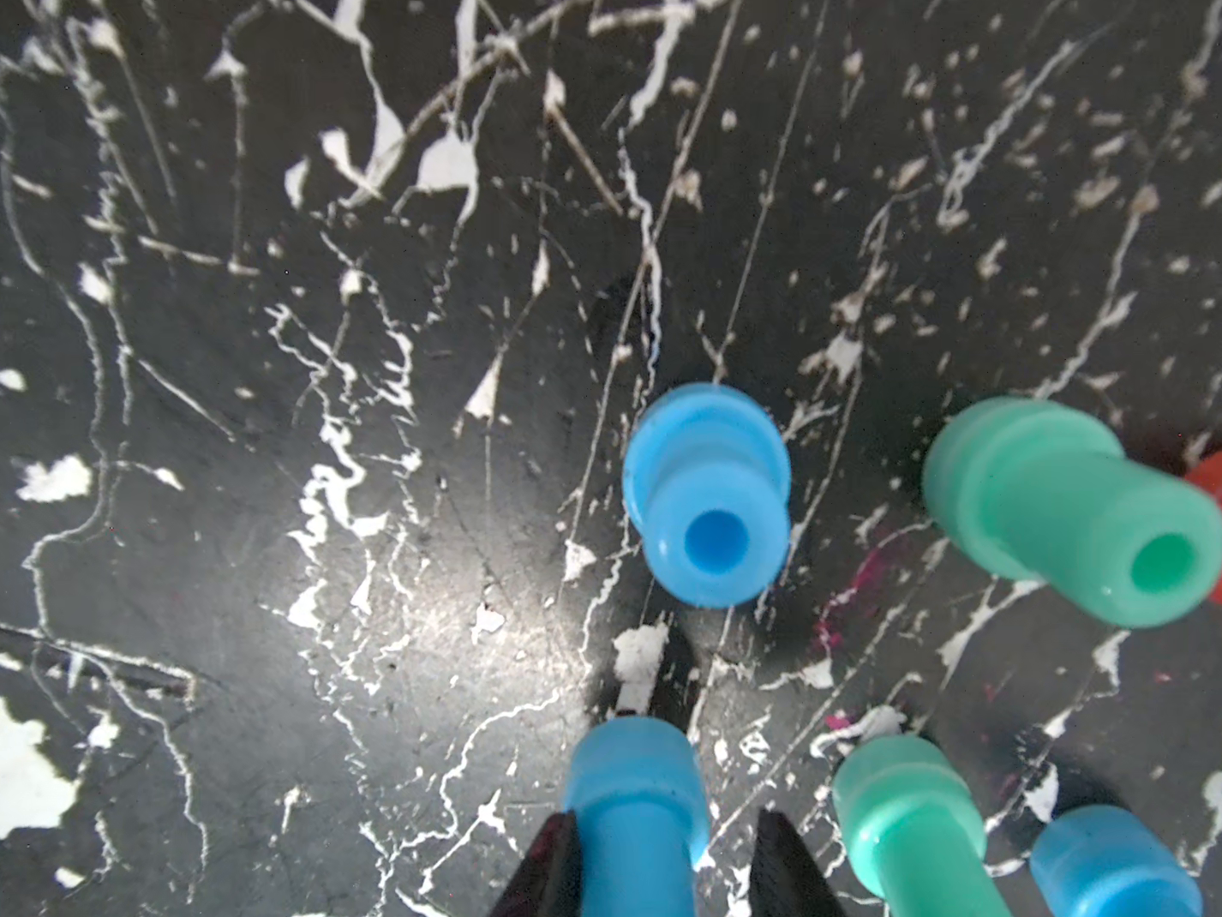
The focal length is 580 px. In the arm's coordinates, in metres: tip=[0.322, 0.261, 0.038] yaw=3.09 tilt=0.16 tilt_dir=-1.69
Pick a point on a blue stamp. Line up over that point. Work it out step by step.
Blue stamp: pixel (638, 850)
Spot straight below the gripper: (675, 843)
Offset right in the image: about -0.006 m
Offset up in the image: about 0.005 m
Image right, in the arm's axes = (cos(yaw), sin(yaw)) = (cos(3.09), sin(3.09)) = (-0.999, 0.052)
Image up, in the arm's axes = (-sin(yaw), cos(yaw)) = (-0.052, -0.999)
Move = offset right * image right + offset up * image up = -0.006 * (-0.999, 0.052) + 0.005 * (-0.052, -0.999) = (0.006, -0.005) m
Goal = tip + move = (0.322, 0.261) + (0.006, -0.005) = (0.328, 0.256) m
Length of the move = sqrt(0.006^2 + (-0.005)^2) = 0.008 m
Lined up before moving (within 0.02 m)? 0.008 < 0.02, so yes
